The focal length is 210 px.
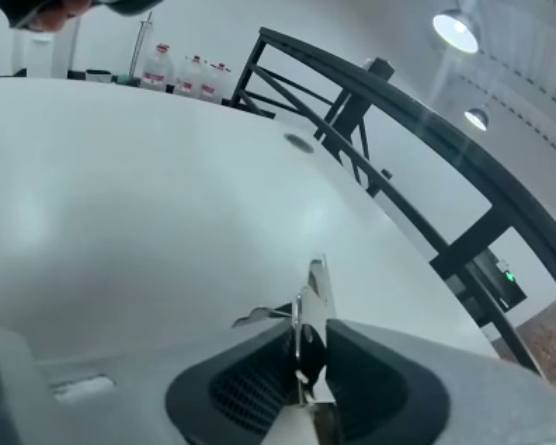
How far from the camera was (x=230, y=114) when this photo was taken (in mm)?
339

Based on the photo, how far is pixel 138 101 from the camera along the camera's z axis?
249mm

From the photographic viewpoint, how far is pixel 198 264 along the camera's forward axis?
14.6 centimetres

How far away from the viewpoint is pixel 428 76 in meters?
2.930

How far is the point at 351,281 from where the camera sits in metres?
0.194

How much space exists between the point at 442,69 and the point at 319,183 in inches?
198.66

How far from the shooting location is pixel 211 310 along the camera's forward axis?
0.128m

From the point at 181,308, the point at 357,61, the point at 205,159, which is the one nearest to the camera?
the point at 181,308

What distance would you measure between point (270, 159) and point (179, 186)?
0.138 meters

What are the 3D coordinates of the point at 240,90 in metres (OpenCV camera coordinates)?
(-0.249, -0.799, 1.176)

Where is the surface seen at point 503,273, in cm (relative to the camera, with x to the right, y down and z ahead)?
(492.7, 121.6, 307.7)

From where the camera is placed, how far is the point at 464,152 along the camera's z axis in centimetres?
33.7

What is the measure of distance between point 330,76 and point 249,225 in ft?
2.270

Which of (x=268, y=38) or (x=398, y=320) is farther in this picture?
(x=268, y=38)

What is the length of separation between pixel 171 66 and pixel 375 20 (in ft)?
8.636

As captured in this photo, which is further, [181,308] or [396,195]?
[396,195]

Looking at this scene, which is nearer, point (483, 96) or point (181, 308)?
point (181, 308)

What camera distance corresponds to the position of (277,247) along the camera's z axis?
0.187 m

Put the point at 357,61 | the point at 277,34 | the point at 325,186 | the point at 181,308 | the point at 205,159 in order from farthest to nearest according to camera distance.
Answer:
the point at 357,61 > the point at 277,34 > the point at 325,186 > the point at 205,159 > the point at 181,308

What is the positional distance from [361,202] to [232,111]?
0.271 meters

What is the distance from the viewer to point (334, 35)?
2.080m

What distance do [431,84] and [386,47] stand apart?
1.692 m

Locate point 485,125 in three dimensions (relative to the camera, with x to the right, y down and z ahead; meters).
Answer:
(3.302, -1.591, 2.252)
